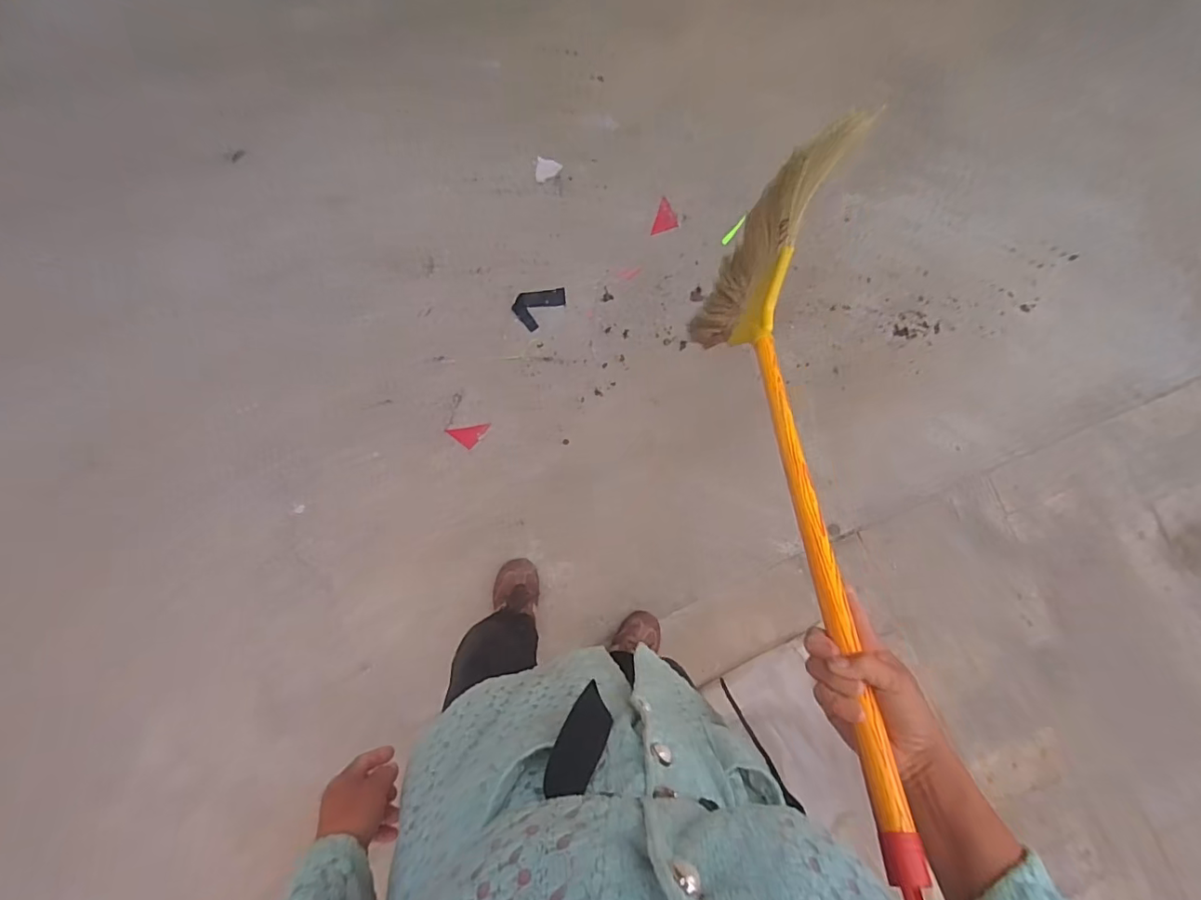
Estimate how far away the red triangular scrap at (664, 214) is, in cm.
130.1
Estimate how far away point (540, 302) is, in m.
1.227
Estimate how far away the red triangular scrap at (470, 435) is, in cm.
118.5
